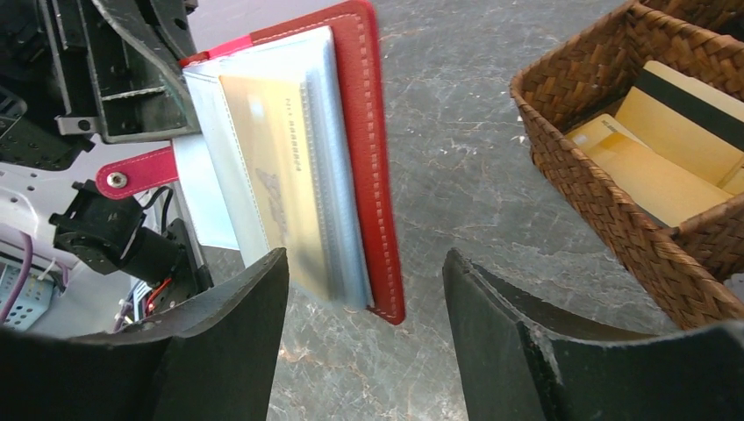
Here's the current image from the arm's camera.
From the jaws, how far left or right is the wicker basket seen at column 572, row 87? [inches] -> Right: 6.0 inches.
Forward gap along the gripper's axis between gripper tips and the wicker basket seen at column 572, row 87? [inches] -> About 6.5 inches.
